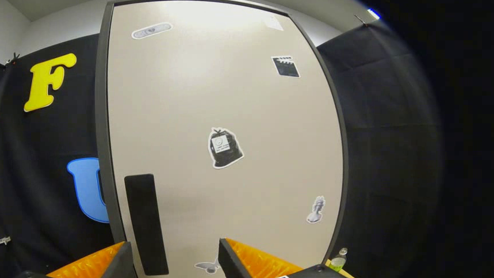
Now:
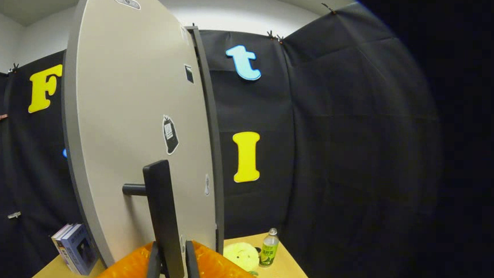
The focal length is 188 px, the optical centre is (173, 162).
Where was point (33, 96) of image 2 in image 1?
[32, 91]
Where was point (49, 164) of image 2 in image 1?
[46, 177]
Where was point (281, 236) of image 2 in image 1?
hidden
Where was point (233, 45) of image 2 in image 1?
hidden
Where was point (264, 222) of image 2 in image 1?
hidden
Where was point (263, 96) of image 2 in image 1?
hidden
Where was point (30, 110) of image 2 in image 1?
[26, 109]
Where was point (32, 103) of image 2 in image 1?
[30, 99]
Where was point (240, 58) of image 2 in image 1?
hidden
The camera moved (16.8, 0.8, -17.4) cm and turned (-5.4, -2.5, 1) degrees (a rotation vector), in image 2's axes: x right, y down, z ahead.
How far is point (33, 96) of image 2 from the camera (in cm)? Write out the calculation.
Match in image 1: (32, 91)
Lens distortion: too large to triangulate
Depth by eye ≈ 82.4 cm
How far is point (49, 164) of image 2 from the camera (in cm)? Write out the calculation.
Match in image 1: (46, 177)
Lens distortion: too large to triangulate
Depth by eye ≈ 85.9 cm
